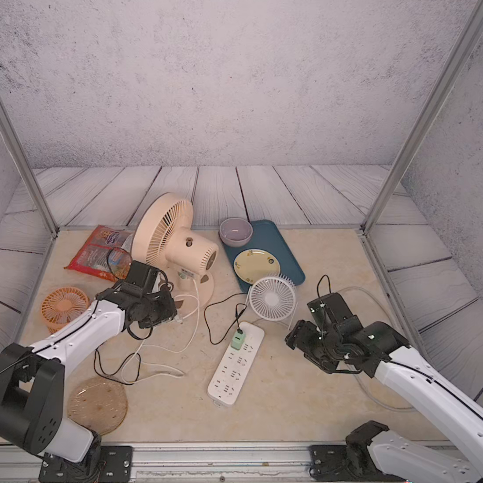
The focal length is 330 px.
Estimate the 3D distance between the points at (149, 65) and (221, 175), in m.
0.391
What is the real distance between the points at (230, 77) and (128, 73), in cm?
26.7
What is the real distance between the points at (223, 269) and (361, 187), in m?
0.555
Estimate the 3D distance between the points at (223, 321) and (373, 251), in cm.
65.4
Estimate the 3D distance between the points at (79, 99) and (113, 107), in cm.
9.4
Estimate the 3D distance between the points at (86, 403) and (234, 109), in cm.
88.0
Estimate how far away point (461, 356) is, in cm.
85.2
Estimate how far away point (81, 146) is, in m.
1.024
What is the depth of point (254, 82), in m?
0.888
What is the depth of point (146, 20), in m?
0.781
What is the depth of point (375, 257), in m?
1.201
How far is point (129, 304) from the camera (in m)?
0.629
